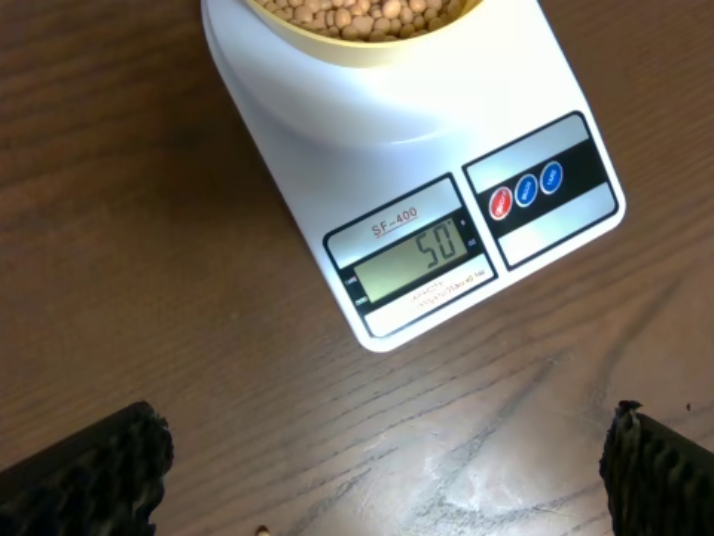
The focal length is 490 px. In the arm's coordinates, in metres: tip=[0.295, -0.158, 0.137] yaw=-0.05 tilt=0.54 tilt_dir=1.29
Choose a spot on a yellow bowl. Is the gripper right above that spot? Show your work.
Yellow bowl: at (335, 51)
Spot straight below the gripper: (351, 357)
Error right in the image ≈ -0.012 m
Error up in the image ≈ 0.118 m
Image right, in the arm's axes = (cos(yaw), sin(yaw)) = (cos(-0.05), sin(-0.05)) = (0.999, -0.050)
Image up, in the arm's axes = (-sin(yaw), cos(yaw)) = (0.050, 0.999)
Move = error right * image right + error up * image up = -0.012 * (0.999, -0.050) + 0.118 * (0.050, 0.999) = (-0.006, 0.118) m
Goal = tip + move = (0.295, -0.158) + (-0.006, 0.118) = (0.289, -0.040) m
Length of the move = sqrt((-0.006)^2 + 0.118^2) = 0.118 m
Lined up (within 0.02 m)? 0.118 >= 0.02, so no
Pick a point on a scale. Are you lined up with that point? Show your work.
Scale: at (435, 154)
Spot straight below the gripper: (351, 357)
Error right in the image ≈ 0.035 m
Error up in the image ≈ 0.096 m
Image right, in the arm's axes = (cos(yaw), sin(yaw)) = (cos(-0.05), sin(-0.05)) = (0.999, -0.050)
Image up, in the arm's axes = (-sin(yaw), cos(yaw)) = (0.050, 0.999)
Move = error right * image right + error up * image up = 0.035 * (0.999, -0.050) + 0.096 * (0.050, 0.999) = (0.040, 0.094) m
Goal = tip + move = (0.295, -0.158) + (0.040, 0.094) = (0.335, -0.064) m
Length of the move = sqrt(0.040^2 + 0.094^2) = 0.102 m
Lined up (within 0.02 m)? 0.102 >= 0.02, so no
